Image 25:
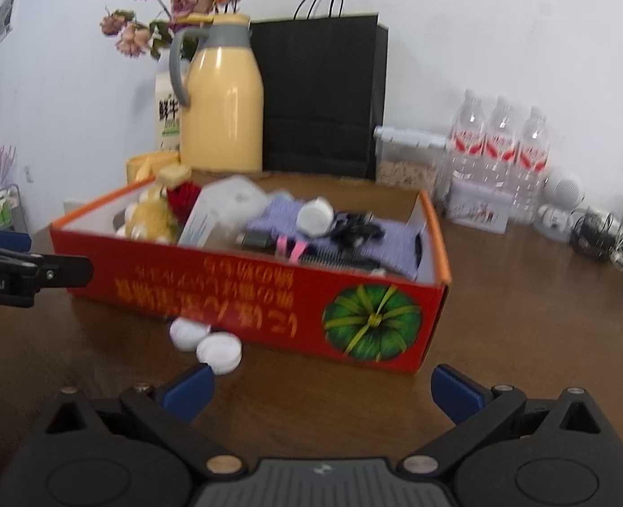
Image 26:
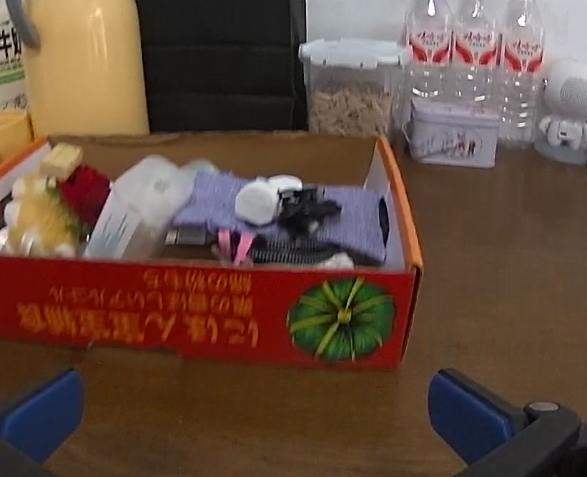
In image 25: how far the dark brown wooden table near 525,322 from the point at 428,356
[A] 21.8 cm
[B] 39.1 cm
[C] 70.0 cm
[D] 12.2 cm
[D]
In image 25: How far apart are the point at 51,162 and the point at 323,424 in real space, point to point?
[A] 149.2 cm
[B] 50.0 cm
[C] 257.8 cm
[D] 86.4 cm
[A]
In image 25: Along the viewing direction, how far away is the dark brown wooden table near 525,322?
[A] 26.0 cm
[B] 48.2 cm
[A]
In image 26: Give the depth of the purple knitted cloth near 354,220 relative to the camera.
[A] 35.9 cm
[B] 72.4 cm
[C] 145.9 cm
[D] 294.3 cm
[A]
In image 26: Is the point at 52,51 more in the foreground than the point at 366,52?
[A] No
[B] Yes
[B]
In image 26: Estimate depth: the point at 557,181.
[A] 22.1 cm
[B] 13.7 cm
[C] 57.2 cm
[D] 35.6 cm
[C]
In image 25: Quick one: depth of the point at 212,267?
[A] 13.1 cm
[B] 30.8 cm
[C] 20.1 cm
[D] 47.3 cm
[C]
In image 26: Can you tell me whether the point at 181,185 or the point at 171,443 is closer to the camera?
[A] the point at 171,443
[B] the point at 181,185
[A]
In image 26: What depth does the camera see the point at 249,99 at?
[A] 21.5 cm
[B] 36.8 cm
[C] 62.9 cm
[C]
